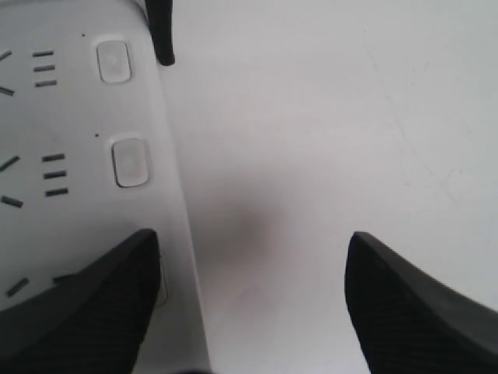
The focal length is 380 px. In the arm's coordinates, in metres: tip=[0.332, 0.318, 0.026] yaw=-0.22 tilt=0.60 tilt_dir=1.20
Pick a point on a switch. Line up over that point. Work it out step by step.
Switch: pixel (128, 151)
Going straight down, the gripper lands at: (240, 274)
Gap right in the picture ≈ -0.043 m
Gap up in the picture ≈ 0.043 m
Picture right, in the arm's axes = (cos(yaw), sin(yaw)) = (cos(-0.22), sin(-0.22)) = (0.976, -0.218)
Picture up, in the arm's axes = (-sin(yaw), cos(yaw)) = (0.218, 0.976)
Move = gap right × picture right + gap up × picture up = -0.043 × (0.976, -0.218) + 0.043 × (0.218, 0.976) = (-0.033, 0.051) m
Target = tip + move = (0.332, 0.318) + (-0.033, 0.051) = (0.299, 0.369) m
Distance to move = √((-0.033)² + 0.051²) = 0.061 m
Already lined up (within 0.02 m)? 0.061 ≥ 0.02, so no
